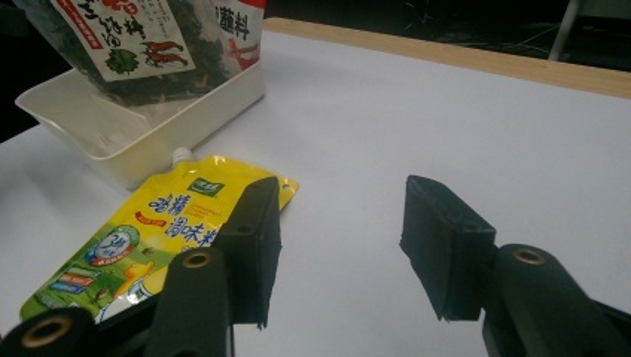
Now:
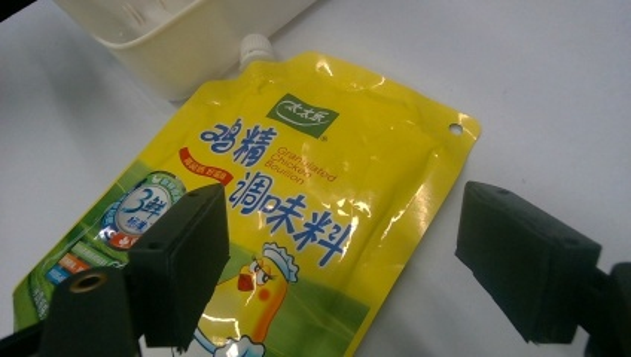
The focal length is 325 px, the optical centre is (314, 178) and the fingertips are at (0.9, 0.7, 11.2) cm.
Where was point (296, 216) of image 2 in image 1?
[199, 233]
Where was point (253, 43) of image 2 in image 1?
[181, 152]
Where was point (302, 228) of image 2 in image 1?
[202, 238]
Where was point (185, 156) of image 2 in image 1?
[138, 216]
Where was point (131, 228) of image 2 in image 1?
[106, 255]
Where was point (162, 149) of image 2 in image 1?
[124, 214]
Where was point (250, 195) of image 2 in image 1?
[176, 228]
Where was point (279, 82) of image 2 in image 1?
[194, 172]
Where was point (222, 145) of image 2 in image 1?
[161, 208]
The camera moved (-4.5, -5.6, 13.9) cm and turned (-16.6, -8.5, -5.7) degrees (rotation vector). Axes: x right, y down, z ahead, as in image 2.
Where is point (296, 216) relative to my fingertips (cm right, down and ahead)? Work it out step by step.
In image 1: (199, 233)
Lens distortion: small
Corrected for the turn = (199, 233) rotated by (16.6, 8.5, 5.7) degrees = (251, 129)
Parallax in y = 129 - 216 = -87 px
Pixels from centre = 129 - 178 = -49 px
Depth = (focal length × move down - pixels from centre × move ahead) / parallax = (325 × (-5.6) - (-49) × 13.9) / (-87) = (-1820 - (-681.1)) / (-87) = -1138.9 / (-87) = 13.1 cm
Right of the camera = (x - centre x) × depth / focal length = (296 - 314) × 13.1 / 325 = -0.7 cm
Down from the camera = (y - centre y) × depth / focal length = (216 - 178) × 13.1 / 325 = 1.5 cm
Offset = (right, down, depth) - fingertips = (-0.7, 1.5, 13.1) - (0.9, 0.7, 11.2) = (-1.6, 0.8, 1.9) cm
Between the fingers? no
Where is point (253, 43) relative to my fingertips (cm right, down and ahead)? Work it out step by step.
In image 1: (181, 152)
Lens distortion: small
Corrected for the turn = (181, 152) rotated by (16.6, 8.5, 5.7) degrees = (235, 44)
Parallax in x = 235 - 253 = -18 px
Pixels from centre = 235 - 314 = -79 px
Depth = (focal length × move right - pixels from centre × move ahead) / parallax = (325 × (-4.5) - (-79) × 13.9) / (-18) = (-1462.5 - (-1098.1)) / (-18) = -364.4 / (-18) = 20.2 cm
Right of the camera = (x - centre x) × depth / focal length = (253 - 314) × 20.2 / 325 = -3.8 cm
Down from the camera = (y - centre y) × depth / focal length = (43 - 178) × 20.2 / 325 = -8.4 cm
Offset = (right, down, depth) - fingertips = (-3.8, -8.4, 20.2) - (0.9, 0.7, 11.2) = (-4.7, -9.1, 9.0) cm
Between the fingers? no
